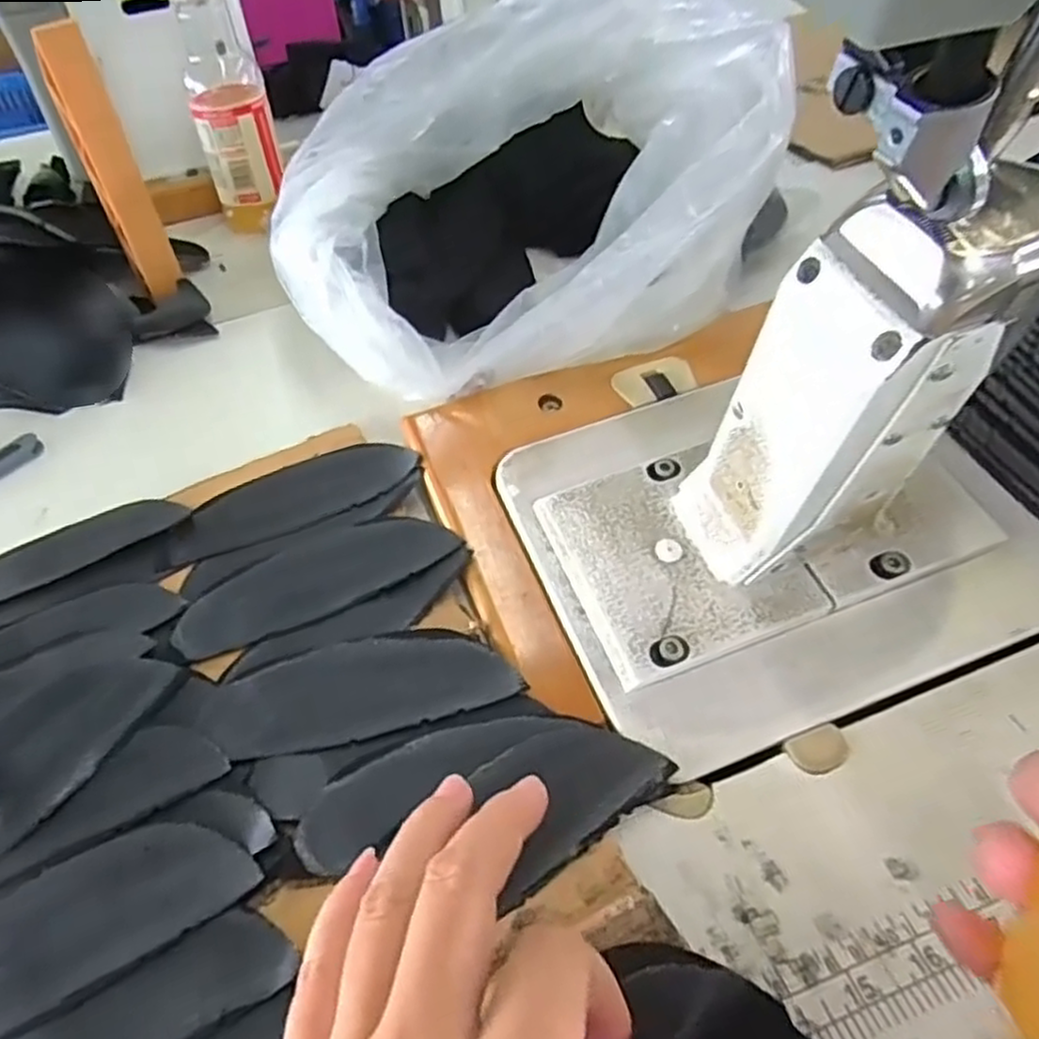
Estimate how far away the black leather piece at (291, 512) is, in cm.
40.6
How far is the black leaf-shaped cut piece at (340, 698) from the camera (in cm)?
32.3
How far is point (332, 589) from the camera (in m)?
0.359
